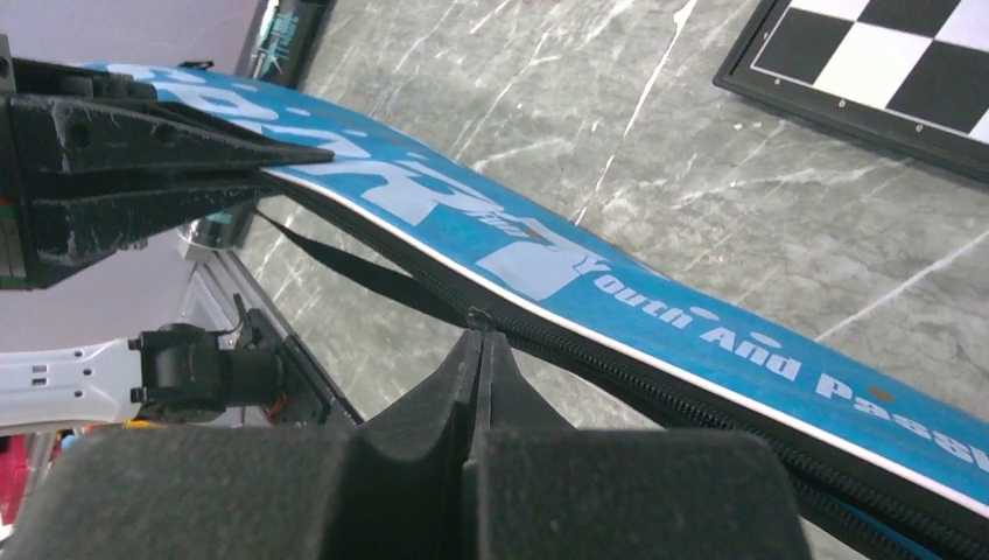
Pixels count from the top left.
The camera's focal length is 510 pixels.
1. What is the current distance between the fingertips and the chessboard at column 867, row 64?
It's 24.9 centimeters.
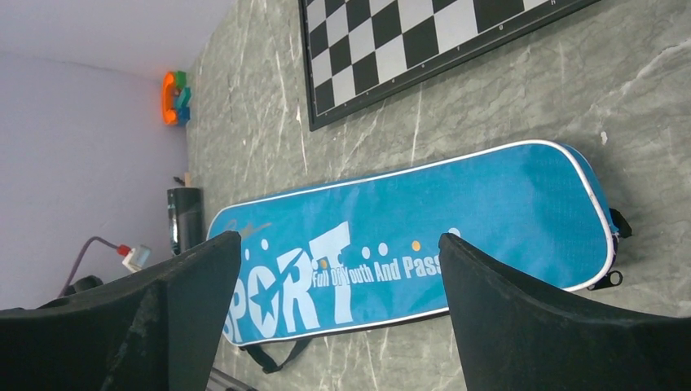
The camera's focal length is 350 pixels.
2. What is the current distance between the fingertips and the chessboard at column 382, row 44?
It's 25.8 centimeters.
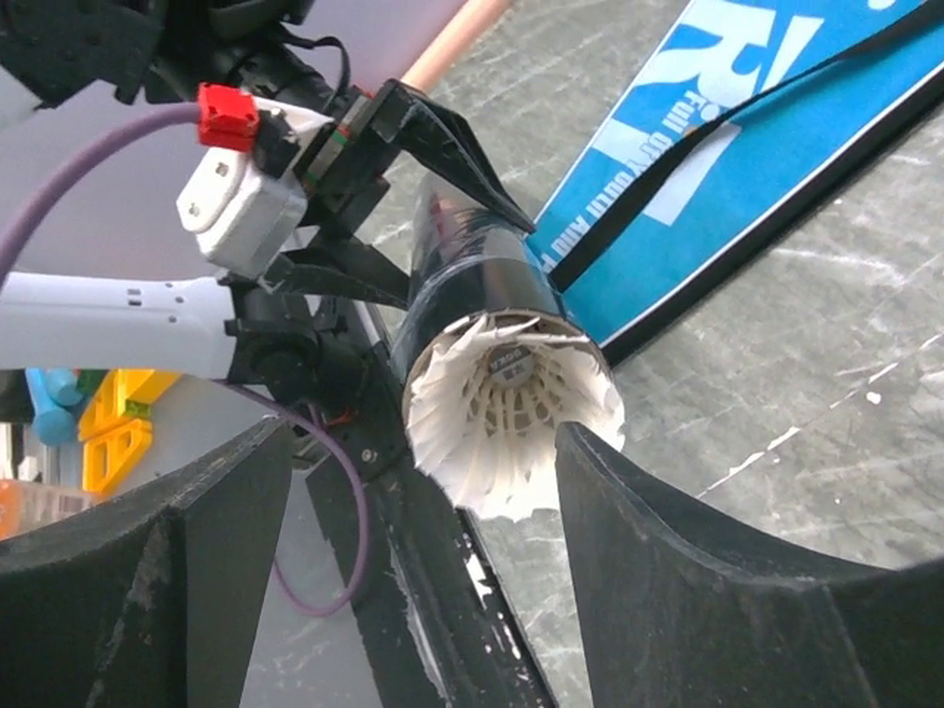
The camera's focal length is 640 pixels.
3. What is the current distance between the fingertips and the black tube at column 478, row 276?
It's 8.8 centimeters.
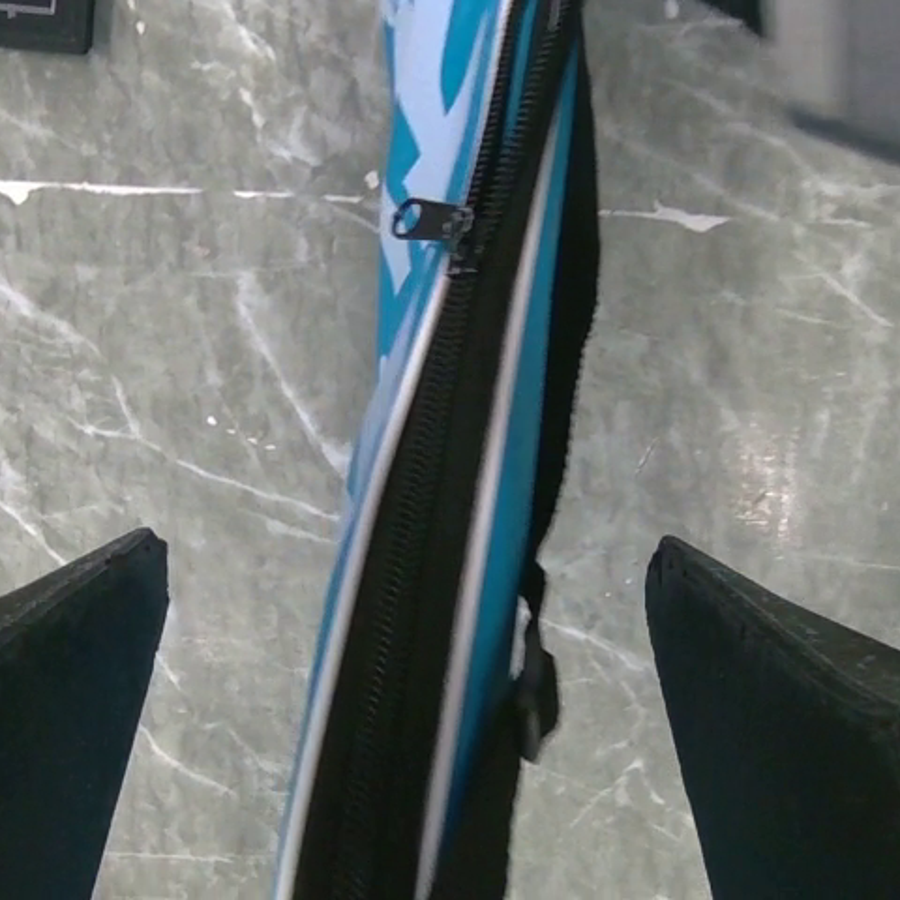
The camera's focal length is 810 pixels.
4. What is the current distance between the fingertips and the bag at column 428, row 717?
It's 3.1 centimeters.
